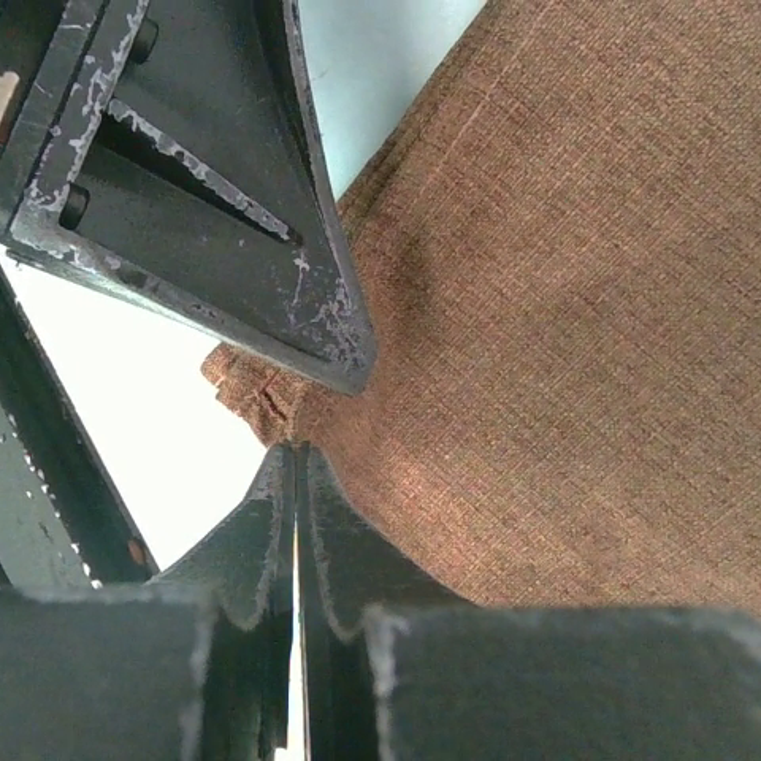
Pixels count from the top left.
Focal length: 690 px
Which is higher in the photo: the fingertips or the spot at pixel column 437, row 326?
The spot at pixel column 437, row 326.
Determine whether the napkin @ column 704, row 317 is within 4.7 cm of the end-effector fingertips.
No.
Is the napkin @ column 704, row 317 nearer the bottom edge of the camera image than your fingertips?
No.
